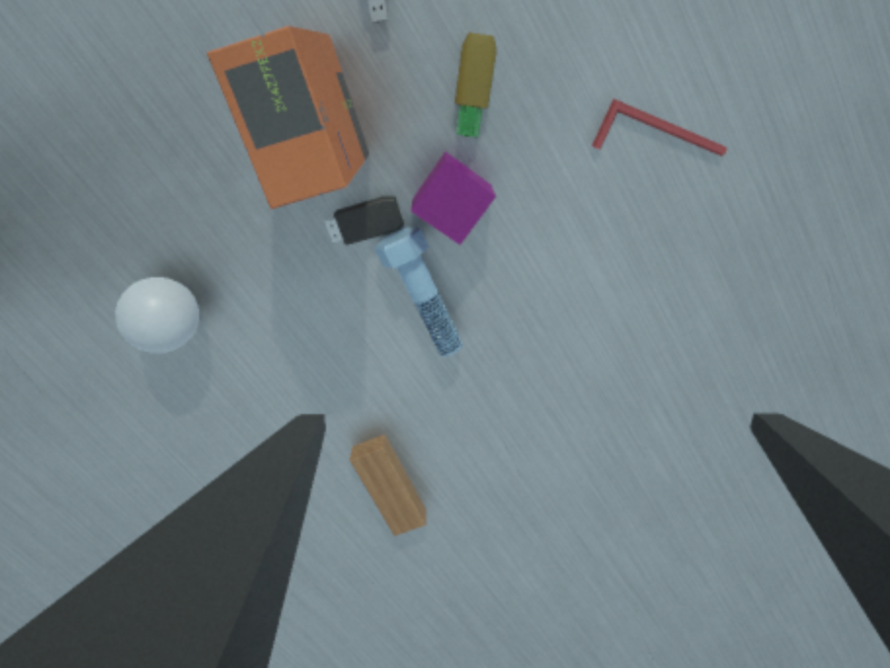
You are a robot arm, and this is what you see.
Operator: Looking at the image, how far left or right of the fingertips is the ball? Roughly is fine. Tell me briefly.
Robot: Best guess: 174 mm left.
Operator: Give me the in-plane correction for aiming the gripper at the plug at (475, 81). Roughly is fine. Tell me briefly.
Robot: 4 mm left and 52 mm up, roughly.
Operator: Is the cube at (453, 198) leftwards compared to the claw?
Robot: yes
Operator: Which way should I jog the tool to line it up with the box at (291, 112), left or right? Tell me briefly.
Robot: That's left.
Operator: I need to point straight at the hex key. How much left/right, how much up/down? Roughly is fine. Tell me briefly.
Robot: Shift it 93 mm right and 30 mm up.
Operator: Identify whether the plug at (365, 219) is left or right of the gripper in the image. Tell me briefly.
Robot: Left, no doubt.
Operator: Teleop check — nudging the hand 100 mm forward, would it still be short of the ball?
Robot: yes
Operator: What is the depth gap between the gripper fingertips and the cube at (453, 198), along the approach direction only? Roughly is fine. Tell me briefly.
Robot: 205 mm more.
